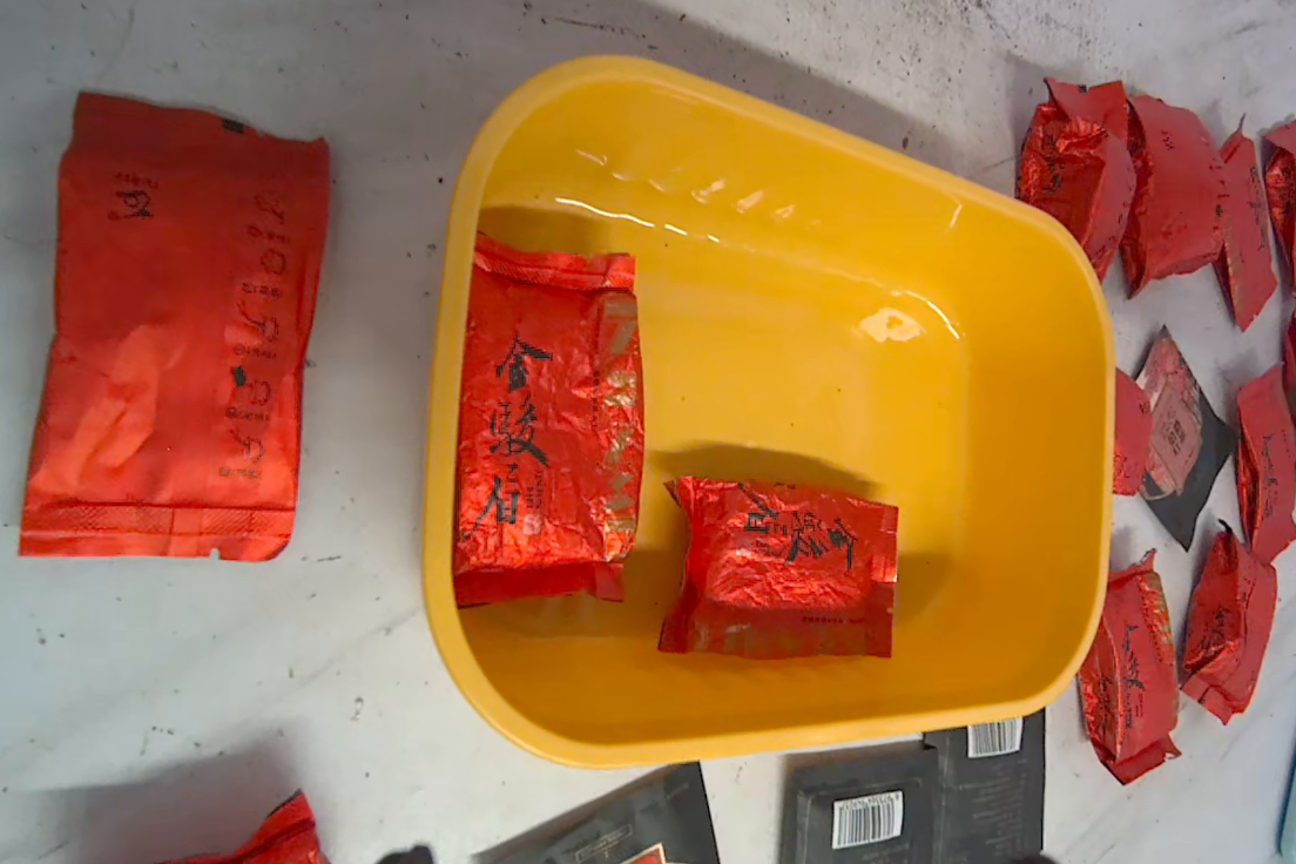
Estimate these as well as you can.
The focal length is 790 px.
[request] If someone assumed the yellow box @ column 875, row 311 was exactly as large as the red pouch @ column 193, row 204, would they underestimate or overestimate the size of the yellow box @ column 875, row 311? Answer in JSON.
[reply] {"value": "underestimate"}
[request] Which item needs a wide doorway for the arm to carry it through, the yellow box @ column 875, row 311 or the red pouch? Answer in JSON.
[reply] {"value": "the yellow box"}
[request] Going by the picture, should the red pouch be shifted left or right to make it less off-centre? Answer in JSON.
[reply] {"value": "right"}
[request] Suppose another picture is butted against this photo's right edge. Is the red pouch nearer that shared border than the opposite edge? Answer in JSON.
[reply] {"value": "no"}
